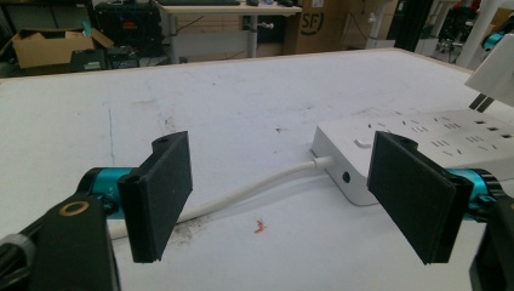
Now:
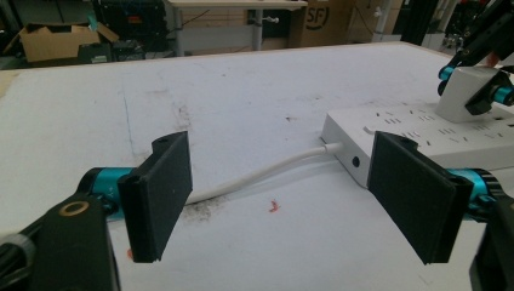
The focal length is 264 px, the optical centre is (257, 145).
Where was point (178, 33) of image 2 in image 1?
[173, 39]
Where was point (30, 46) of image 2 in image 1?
[23, 52]
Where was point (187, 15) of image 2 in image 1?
[181, 21]
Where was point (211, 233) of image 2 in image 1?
[191, 258]
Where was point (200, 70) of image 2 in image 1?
[190, 79]
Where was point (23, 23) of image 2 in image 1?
[16, 29]
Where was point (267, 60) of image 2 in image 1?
[258, 67]
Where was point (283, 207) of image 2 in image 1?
[269, 228]
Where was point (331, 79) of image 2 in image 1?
[323, 87]
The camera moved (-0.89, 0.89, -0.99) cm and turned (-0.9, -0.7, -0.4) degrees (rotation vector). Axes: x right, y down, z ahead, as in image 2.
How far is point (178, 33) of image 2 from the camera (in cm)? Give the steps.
Same point in image 1: (173, 39)
Lens distortion: small
Without the rotation = (173, 39) rotated by (0.9, 0.7, 0.4) degrees = (177, 34)
Disparity in x = 177 - 178 = -1 px, too small to triangulate
Estimated depth ≈ 169.8 cm
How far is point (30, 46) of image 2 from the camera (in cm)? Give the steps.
Same point in image 1: (23, 52)
Lens distortion: small
Without the rotation = (23, 52) rotated by (0.9, 0.7, 0.4) degrees = (28, 47)
Disparity in x = 28 - 30 = -2 px, too small to triangulate
Estimated depth ≈ 184.8 cm
